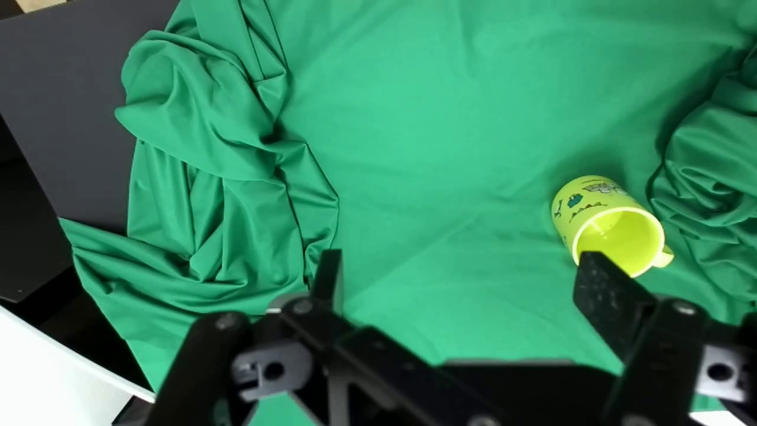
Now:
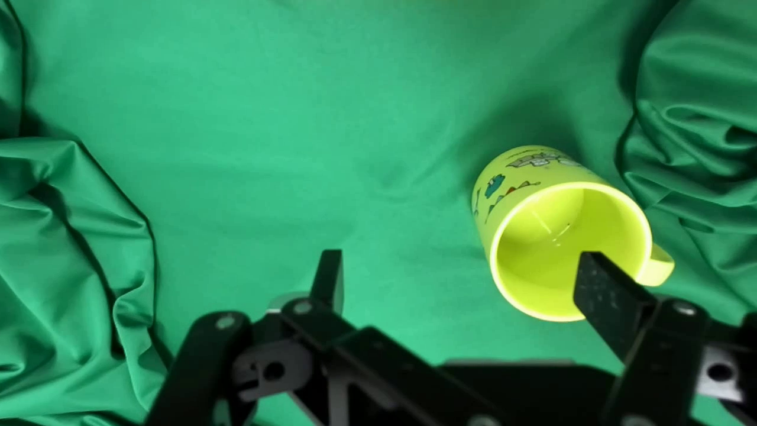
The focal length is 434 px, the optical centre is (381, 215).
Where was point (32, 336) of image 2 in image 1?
[248, 263]
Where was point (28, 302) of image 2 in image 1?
[261, 242]
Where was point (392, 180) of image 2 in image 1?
[503, 187]
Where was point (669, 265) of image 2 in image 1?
[670, 256]
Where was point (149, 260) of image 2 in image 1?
[335, 221]
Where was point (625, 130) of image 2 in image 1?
[654, 172]
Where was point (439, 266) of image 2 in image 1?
[522, 244]
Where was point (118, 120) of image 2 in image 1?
[335, 133]
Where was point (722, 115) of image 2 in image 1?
[713, 175]
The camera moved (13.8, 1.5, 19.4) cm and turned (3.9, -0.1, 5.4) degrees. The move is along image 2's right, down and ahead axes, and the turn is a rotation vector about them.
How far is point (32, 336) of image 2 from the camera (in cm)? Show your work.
In image 1: (248, 263)
Lens distortion: small
Without the rotation = (248, 263) rotated by (-3.9, 0.1, -5.4) degrees = (254, 306)
Parallax in x = 254 − 32 = 222 px
Pixels from centre = 254 − 381 = -127 px
Depth = (focal length × move right − pixels from centre × move ahead) ÷ parallax = (434 × 13.8 − (-127) × 19.4) ÷ 222 = (5989.2 − (-2463.8)) ÷ 222 = 8453 ÷ 222 = 38.1 cm
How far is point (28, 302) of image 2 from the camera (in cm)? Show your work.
In image 1: (261, 242)
Lens distortion: small
Without the rotation = (261, 242) rotated by (-3.9, 0.1, -5.4) degrees = (265, 283)
Parallax in x = 265 − 28 = 237 px
Pixels from centre = 265 − 381 = -116 px
Depth = (focal length × move right − pixels from centre × move ahead) ÷ parallax = (434 × 13.8 − (-116) × 19.4) ÷ 237 = (5989.2 − (-2250.4)) ÷ 237 = 8239.6 ÷ 237 = 34.8 cm
